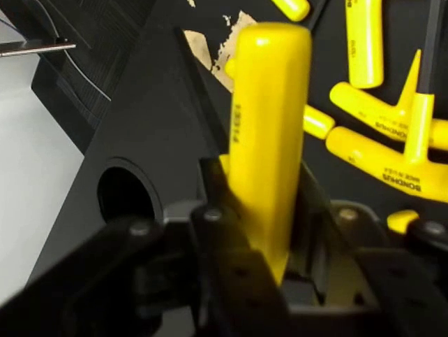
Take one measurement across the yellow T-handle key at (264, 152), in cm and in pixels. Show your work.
Physical span ≈ 2.0 cm
Edges: (229, 149), (301, 156)
Span in pixels = √((301 - 229)² + (156 - 149)²) = 72 px
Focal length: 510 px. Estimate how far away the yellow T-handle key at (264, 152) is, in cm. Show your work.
Distance from the camera = focal length × physical span / span in pixels = 510 × 2.0 / 72 = 14.2 cm
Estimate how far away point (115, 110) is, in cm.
43.3
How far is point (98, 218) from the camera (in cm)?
48.1
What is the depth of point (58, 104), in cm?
176.7
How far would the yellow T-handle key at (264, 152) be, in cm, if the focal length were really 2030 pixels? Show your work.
Distance from the camera = focal length × physical span / span in pixels = 2030 × 2.0 / 72 = 56.4 cm
